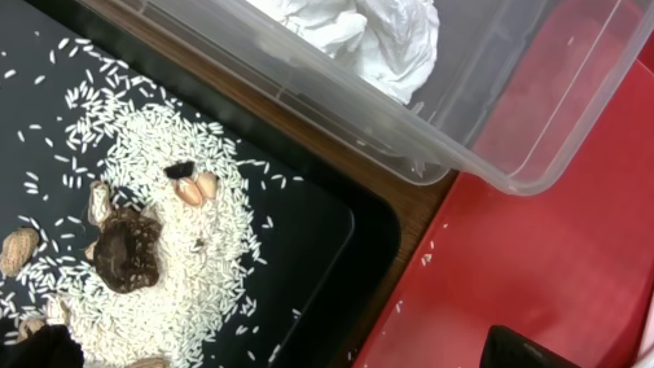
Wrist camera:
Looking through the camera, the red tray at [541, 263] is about 11.9 in away.
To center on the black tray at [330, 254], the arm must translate right.
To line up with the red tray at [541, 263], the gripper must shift right.
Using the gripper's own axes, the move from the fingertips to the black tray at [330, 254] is 1.2 in right, 2.9 in down and 6.0 in forward.
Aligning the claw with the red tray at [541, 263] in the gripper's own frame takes 7.5 in right and 4.1 in down.
